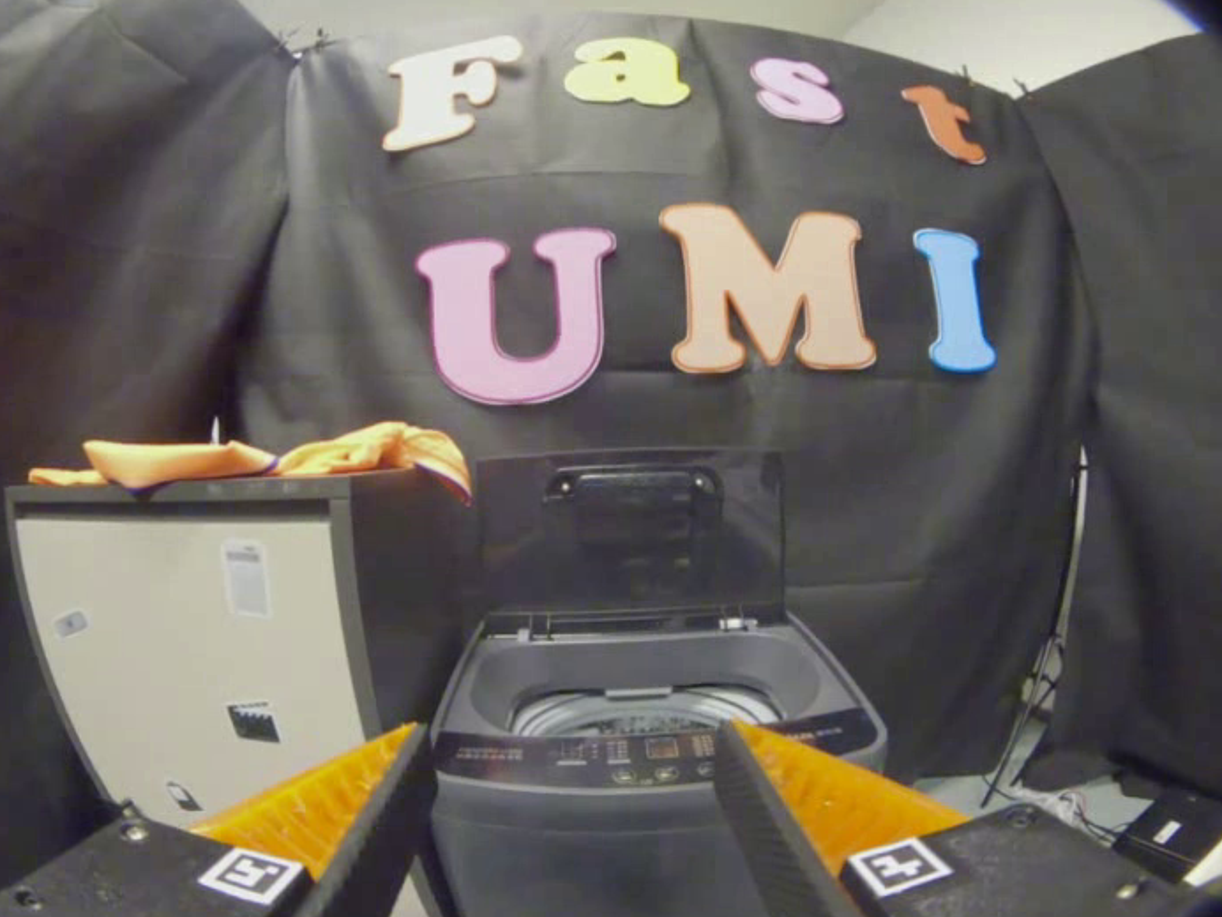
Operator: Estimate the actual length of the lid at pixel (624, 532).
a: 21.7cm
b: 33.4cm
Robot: b
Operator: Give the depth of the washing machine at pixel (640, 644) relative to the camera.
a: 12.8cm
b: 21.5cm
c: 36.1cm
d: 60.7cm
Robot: d
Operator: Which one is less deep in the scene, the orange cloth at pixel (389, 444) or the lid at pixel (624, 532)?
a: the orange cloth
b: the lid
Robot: a
